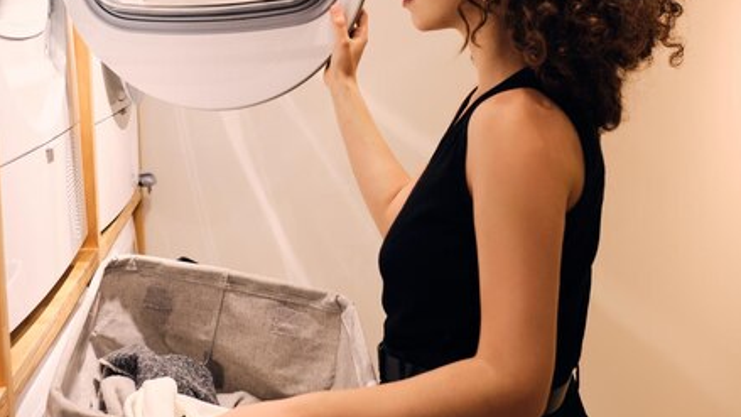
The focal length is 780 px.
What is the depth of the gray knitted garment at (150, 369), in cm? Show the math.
Edge pixels: (100, 363), (216, 390)
True size ≈ 18.7 cm
Size in pixels = sqrt((216 - 100)^2 + (390 - 363)^2) = 119 px
Distance from the camera = focal length * true size / size in pixels = 780 * 18.7 / 119 = 122.6 cm
